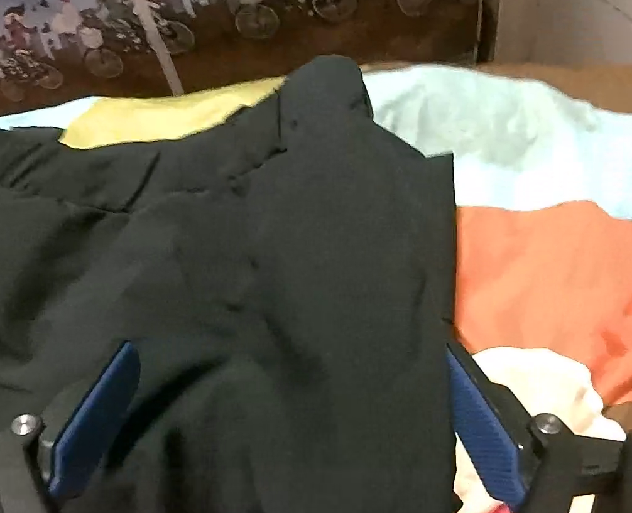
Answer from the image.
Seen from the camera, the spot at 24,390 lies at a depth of 12 centimeters.
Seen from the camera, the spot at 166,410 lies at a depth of 13 centimeters.
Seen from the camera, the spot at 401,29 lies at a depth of 78 centimeters.
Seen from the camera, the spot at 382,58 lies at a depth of 84 centimeters.
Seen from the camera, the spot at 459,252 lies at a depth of 25 centimeters.
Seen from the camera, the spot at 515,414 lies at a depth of 8 centimeters.
